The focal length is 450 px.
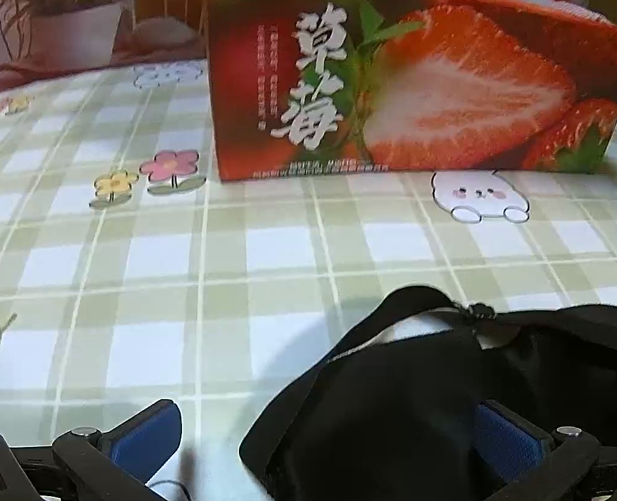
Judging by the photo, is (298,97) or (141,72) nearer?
(298,97)

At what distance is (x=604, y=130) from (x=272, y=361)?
297 mm

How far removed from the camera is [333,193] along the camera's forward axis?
26.9cm

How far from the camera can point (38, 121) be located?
34.8cm

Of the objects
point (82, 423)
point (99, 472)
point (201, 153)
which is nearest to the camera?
point (99, 472)

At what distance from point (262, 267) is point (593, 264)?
19.4 cm

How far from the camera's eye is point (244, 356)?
18.4 centimetres

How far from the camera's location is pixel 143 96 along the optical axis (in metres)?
0.37

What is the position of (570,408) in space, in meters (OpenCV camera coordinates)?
(0.105, 0.061, 0.151)

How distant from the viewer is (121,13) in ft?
1.57

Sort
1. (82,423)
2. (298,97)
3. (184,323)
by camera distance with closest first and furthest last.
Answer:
(82,423) < (184,323) < (298,97)

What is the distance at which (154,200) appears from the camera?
0.26m

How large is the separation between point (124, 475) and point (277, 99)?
211 millimetres

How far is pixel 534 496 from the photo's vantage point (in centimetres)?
6.3

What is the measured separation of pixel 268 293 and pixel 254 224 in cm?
5.1

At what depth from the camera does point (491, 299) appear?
212 mm

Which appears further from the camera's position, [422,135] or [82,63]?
[82,63]

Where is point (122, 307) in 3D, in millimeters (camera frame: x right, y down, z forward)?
(-88, 25, 200)

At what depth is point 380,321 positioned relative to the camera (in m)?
0.19

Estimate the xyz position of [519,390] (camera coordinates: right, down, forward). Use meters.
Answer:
(0.085, 0.055, 0.161)

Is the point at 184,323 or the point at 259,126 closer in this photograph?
the point at 184,323

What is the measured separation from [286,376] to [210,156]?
17.5cm

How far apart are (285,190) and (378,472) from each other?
175 millimetres
